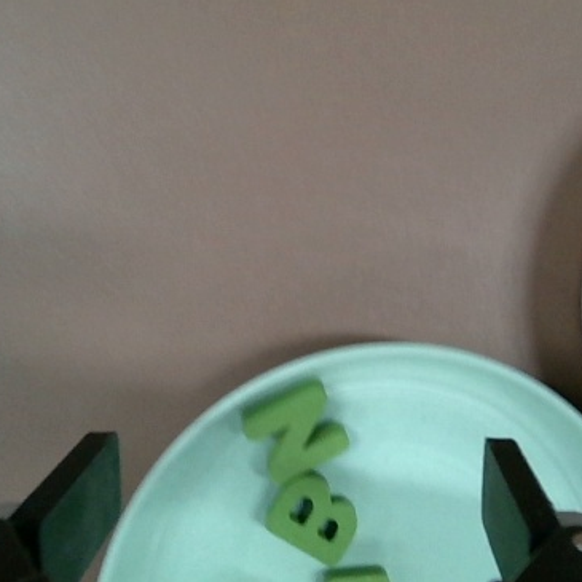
Query: fingertips—the green plate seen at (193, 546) distance? Reply in plain English.
Result: It measures 8.0 centimeters.
Query: Say how the jaws should travel, in their own frame, to arrive at the green letter seen at (313, 520). Reply in plain English.
Result: The fingertips need to go 0.0 centimeters right, 4.1 centimeters down and 4.5 centimeters forward.
